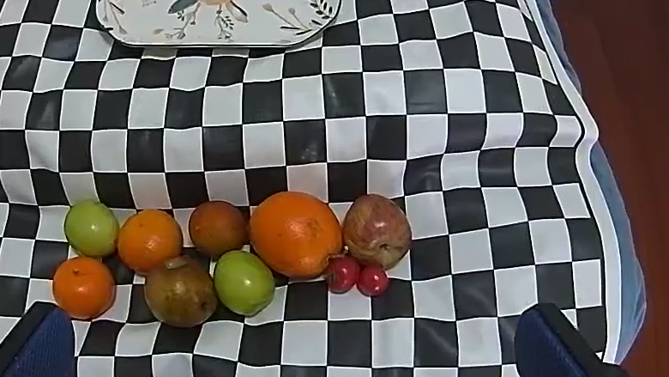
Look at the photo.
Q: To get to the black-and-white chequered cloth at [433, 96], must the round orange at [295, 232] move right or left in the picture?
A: Right.
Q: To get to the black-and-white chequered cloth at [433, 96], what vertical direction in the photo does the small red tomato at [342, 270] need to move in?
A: Up.
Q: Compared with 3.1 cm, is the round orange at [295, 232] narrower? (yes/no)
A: No.
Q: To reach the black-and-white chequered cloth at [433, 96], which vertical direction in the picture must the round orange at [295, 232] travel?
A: Up.
